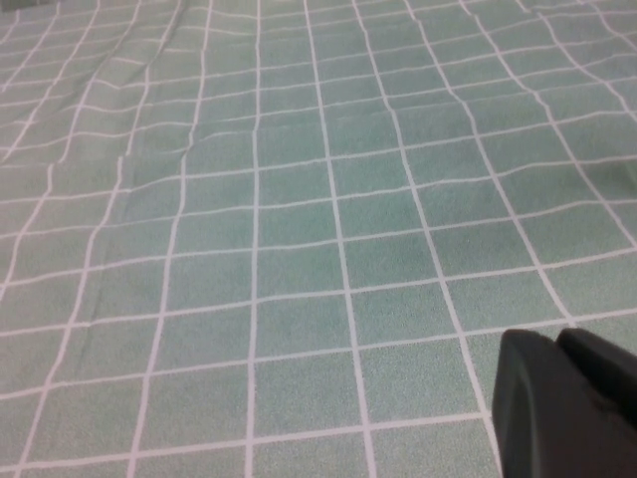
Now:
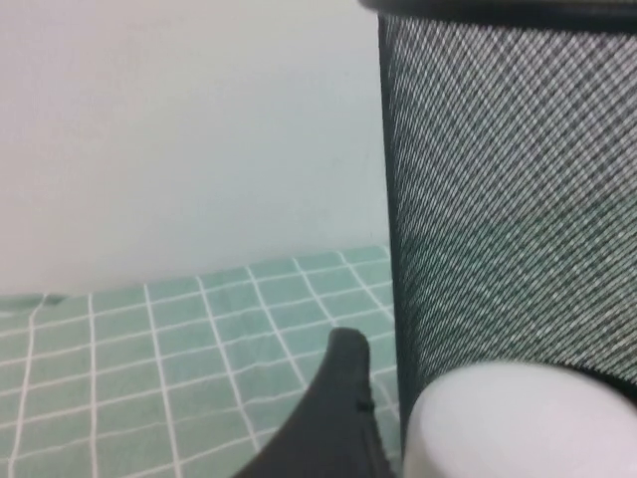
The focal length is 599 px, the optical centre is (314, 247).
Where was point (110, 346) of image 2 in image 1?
out of view
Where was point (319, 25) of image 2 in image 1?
out of view
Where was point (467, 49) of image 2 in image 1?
out of view
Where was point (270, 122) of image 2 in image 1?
out of view
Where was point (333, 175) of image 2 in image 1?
out of view
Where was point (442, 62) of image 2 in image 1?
out of view
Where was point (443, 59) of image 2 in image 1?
out of view
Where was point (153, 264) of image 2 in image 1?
out of view
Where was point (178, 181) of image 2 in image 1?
out of view
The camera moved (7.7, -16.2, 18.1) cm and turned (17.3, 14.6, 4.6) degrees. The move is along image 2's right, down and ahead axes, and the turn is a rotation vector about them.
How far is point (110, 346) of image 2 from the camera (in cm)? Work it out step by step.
Same point in image 1: out of view, so can't triangulate
Depth ≈ 49.6 cm
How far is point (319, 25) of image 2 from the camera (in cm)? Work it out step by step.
Same point in image 1: out of view, so can't triangulate
Depth ≈ 53.8 cm
